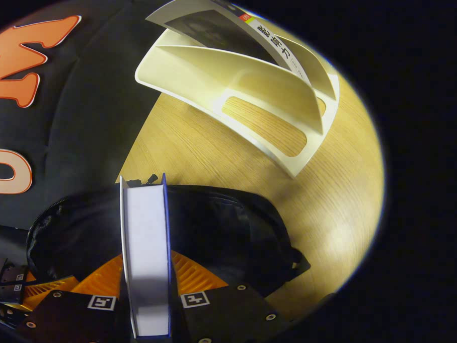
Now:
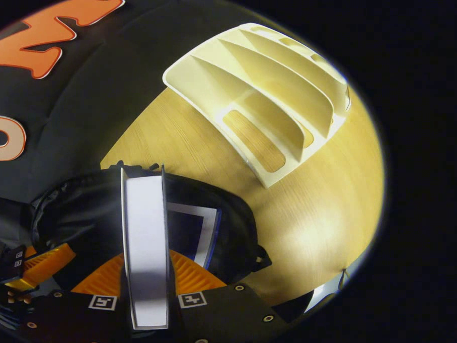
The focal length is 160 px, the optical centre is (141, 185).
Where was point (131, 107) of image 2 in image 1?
[128, 121]
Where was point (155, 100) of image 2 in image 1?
[152, 111]
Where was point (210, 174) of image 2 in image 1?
[221, 175]
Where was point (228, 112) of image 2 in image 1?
[225, 101]
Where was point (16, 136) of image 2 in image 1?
[21, 168]
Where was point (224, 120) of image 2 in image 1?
[223, 110]
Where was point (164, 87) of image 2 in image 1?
[157, 94]
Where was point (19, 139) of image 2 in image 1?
[25, 171]
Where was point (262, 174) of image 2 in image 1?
[284, 161]
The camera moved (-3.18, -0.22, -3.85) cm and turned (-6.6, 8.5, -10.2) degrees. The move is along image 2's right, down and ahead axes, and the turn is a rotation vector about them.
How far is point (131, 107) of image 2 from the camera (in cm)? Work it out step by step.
Same point in image 1: (128, 121)
Lens distortion: too large to triangulate
Depth by eye ≈ 51.6 cm
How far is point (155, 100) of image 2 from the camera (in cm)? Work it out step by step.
Same point in image 1: (152, 111)
Lens distortion: too large to triangulate
Depth by eye ≈ 51.1 cm
